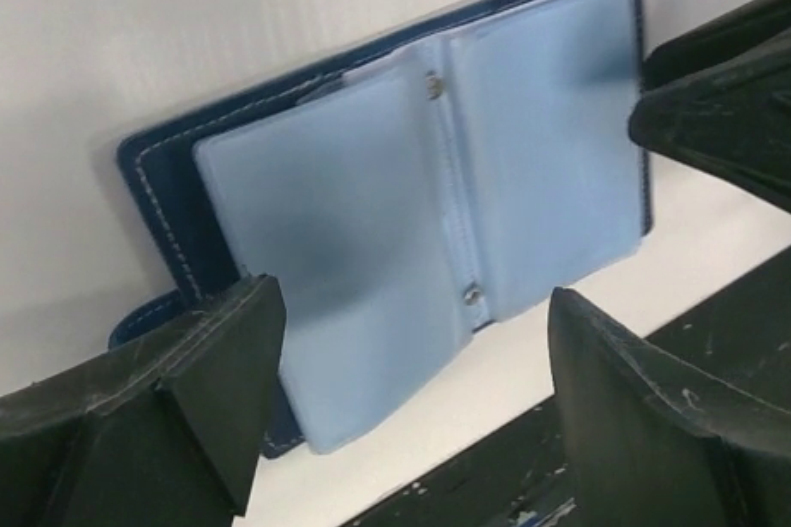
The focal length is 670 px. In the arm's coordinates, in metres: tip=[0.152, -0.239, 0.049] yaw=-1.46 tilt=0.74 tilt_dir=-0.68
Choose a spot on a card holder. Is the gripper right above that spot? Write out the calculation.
Card holder: at (491, 249)
Where the gripper would land: (351, 246)
Offset right in the image ≈ 0.051 m
Offset up in the image ≈ -0.016 m
Image right, in the arm's axes = (cos(yaw), sin(yaw)) = (cos(-1.46), sin(-1.46)) = (0.111, -0.994)
Image up, in the arm's axes = (-sin(yaw), cos(yaw)) = (0.994, 0.111)
Move = offset right * image right + offset up * image up = 0.051 * (0.111, -0.994) + (-0.016) * (0.994, 0.111) = (-0.010, -0.052) m
Target = tip + move = (0.152, -0.239) + (-0.010, -0.052) = (0.142, -0.291) m
Length of the move = sqrt((-0.010)^2 + (-0.052)^2) = 0.053 m
Lined up (within 0.02 m)? 0.053 >= 0.02, so no
